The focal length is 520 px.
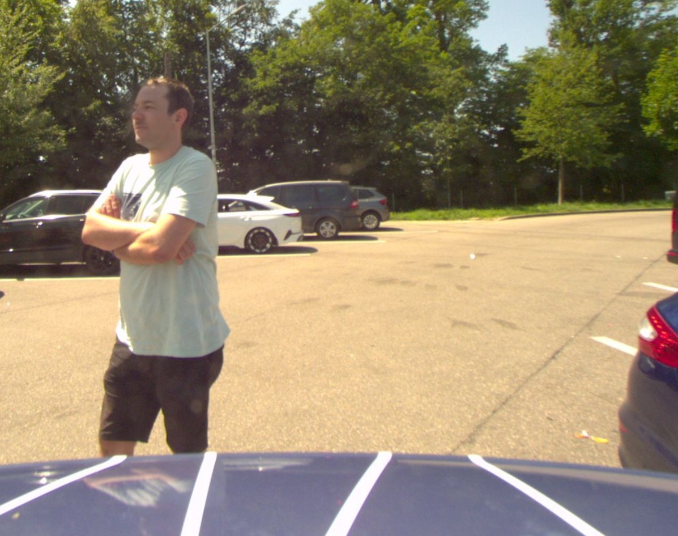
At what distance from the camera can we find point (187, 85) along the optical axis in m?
26.6

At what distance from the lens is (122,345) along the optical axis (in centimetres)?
165

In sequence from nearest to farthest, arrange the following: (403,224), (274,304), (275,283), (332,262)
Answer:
1. (274,304)
2. (275,283)
3. (332,262)
4. (403,224)

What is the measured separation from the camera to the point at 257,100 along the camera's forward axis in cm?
2560

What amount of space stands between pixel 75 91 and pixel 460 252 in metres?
19.0

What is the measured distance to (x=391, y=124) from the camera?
1218 inches

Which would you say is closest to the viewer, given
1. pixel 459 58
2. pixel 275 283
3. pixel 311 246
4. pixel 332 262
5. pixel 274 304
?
pixel 274 304

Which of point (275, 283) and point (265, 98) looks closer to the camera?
point (275, 283)

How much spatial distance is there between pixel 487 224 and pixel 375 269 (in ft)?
38.4

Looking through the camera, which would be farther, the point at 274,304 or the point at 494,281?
the point at 494,281

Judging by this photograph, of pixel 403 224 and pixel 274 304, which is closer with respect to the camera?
pixel 274 304

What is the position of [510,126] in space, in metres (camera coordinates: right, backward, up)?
(10.67, -36.31, 9.34)

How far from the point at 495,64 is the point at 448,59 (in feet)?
36.2

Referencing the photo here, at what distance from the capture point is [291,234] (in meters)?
12.1

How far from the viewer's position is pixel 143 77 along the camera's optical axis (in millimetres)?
26398

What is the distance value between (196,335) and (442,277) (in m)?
8.40

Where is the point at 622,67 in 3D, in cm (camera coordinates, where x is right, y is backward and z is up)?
(1910, -4033, 1426)

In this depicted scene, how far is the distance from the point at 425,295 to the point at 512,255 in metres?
5.09

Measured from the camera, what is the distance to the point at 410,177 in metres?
33.2

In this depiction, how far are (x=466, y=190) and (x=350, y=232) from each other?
81.3 ft

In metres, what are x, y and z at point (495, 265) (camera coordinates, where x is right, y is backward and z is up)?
(2.89, -11.23, 0.12)

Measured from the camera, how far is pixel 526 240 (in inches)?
622

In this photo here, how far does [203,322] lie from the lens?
182 cm
